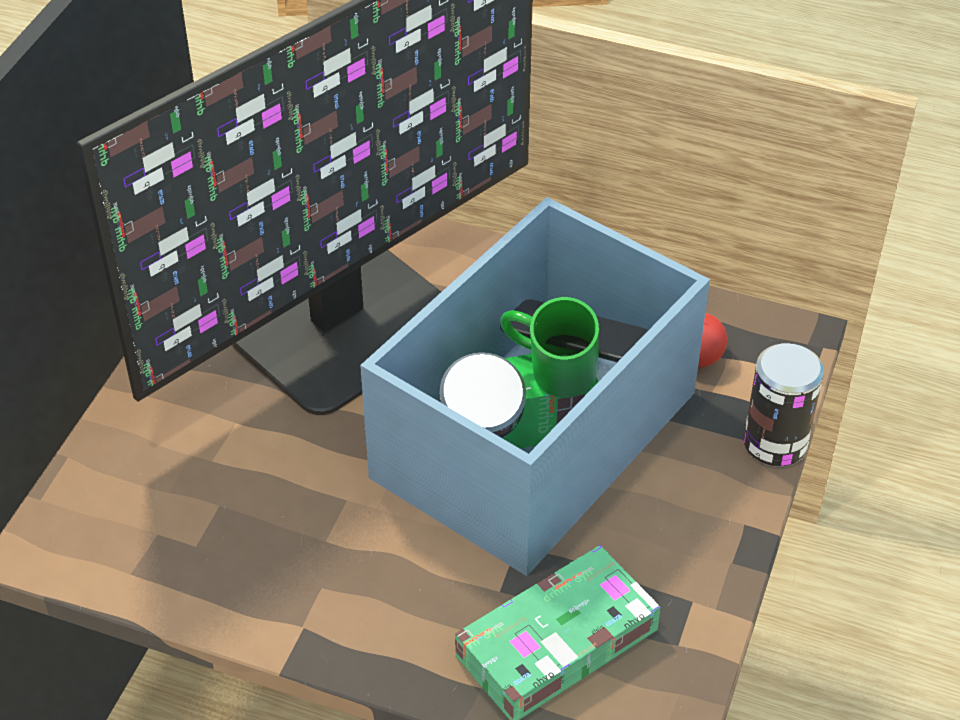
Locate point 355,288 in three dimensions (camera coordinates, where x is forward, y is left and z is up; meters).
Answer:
(1.870, 0.135, 0.078)

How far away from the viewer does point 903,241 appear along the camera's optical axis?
9.476 feet

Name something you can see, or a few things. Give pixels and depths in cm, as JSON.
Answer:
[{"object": "box", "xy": [556, 633], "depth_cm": 157.8}, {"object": "mug", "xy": [555, 323], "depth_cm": 170.4}]

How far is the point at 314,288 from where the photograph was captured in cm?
180.3

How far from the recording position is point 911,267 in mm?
2846

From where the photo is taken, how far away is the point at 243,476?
1.753 meters

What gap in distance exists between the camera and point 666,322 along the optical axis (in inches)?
65.57

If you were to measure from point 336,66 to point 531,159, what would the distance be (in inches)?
23.02

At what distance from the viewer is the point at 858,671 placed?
231.5 centimetres

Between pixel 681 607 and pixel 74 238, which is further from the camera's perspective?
pixel 74 238

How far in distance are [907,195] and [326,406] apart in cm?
150.7

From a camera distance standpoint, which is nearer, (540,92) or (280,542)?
(280,542)

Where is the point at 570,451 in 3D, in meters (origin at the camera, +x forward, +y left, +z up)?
(1.610, -0.085, -0.086)

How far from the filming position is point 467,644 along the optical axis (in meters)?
1.569

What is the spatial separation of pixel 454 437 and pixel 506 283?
9.61 inches

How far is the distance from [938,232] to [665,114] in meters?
1.016

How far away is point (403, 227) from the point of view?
185.1 cm

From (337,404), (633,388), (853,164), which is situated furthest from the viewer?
(853,164)
